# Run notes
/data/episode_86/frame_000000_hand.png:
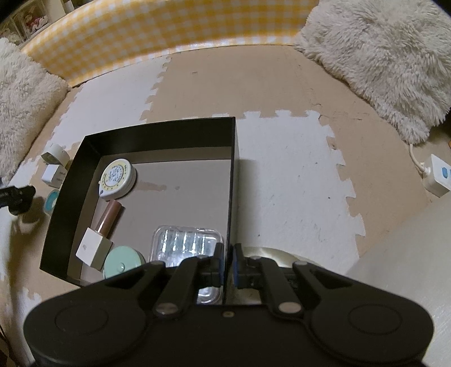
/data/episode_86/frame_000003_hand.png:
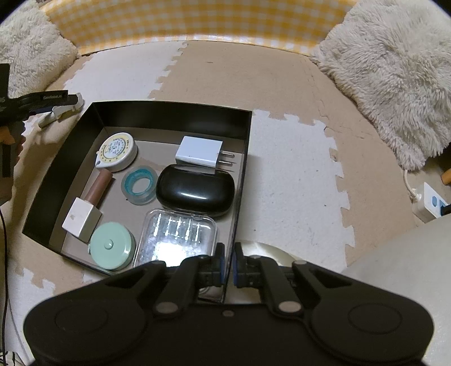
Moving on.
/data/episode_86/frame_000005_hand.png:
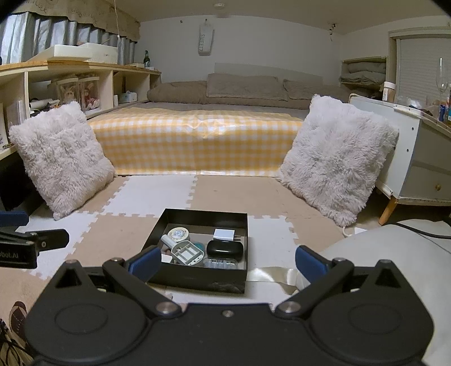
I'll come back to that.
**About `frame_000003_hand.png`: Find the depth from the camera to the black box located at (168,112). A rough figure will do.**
216 millimeters

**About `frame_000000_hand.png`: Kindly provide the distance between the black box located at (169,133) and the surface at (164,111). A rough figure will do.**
131 millimeters

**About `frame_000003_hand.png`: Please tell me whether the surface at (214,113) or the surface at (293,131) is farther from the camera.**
the surface at (293,131)

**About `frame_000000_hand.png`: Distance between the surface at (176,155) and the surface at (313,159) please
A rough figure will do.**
175 millimeters

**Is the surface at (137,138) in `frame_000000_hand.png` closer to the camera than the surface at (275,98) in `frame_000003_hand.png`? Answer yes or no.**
yes

